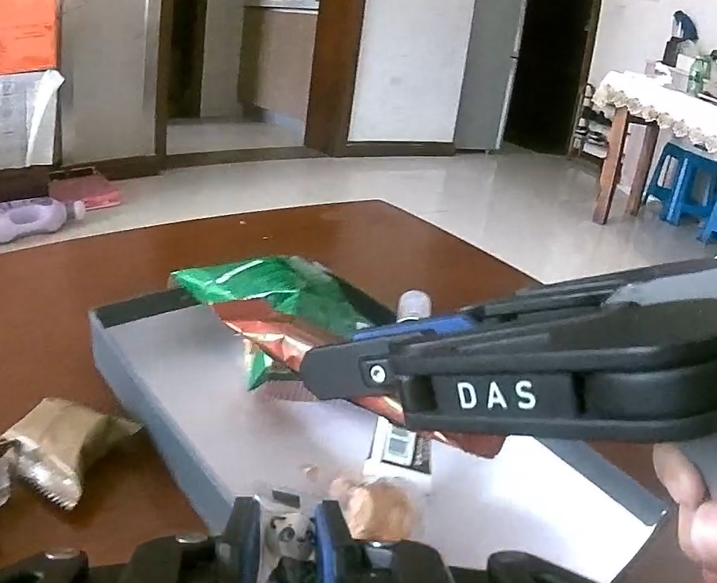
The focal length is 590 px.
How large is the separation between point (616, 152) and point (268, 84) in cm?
213.1

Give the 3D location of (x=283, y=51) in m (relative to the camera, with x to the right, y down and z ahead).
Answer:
(-0.417, -1.491, 3.398)

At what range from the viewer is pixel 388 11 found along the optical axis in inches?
111.75

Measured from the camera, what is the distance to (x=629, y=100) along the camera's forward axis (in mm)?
2463

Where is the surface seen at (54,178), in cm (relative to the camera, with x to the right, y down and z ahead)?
(-112.1, -45.7, 197.3)

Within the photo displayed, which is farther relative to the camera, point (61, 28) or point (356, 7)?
point (356, 7)

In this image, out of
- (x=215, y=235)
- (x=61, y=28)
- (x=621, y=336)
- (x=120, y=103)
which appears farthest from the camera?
(x=120, y=103)

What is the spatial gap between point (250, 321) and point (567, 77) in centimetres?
494.8

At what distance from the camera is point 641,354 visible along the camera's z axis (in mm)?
105

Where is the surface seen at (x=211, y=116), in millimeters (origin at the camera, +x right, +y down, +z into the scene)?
(-948, -1191, 3728)

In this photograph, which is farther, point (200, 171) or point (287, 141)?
point (287, 141)

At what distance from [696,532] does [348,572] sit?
0.098 metres

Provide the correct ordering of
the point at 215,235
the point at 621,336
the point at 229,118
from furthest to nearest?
the point at 229,118, the point at 215,235, the point at 621,336

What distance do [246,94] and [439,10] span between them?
4.687 feet

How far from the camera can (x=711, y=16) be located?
3.493 m

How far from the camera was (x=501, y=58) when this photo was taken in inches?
140.68

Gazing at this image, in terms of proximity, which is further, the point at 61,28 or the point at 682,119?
the point at 682,119

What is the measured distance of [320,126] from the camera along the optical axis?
9.957ft

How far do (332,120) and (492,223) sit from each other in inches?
41.24

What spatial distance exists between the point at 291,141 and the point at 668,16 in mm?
3179

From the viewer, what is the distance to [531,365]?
0.396 feet

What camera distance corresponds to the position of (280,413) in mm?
333

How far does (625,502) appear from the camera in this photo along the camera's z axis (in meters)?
0.271
